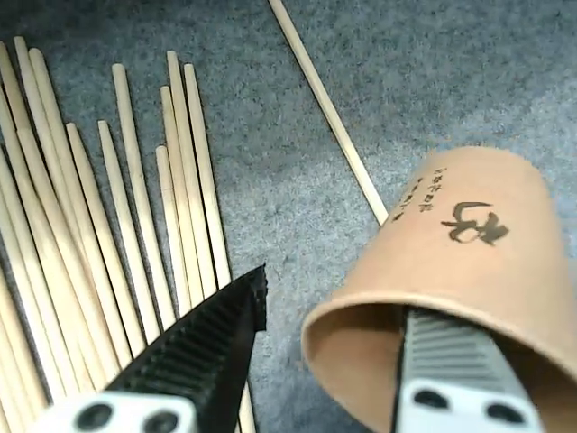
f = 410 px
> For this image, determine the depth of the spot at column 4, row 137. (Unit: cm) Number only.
18.4
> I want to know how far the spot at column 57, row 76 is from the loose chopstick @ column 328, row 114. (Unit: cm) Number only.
12.6
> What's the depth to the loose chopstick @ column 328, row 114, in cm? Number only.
18.7
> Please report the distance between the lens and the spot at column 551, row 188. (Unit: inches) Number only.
7.5
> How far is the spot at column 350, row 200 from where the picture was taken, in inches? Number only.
7.4
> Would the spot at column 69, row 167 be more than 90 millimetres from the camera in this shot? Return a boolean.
True
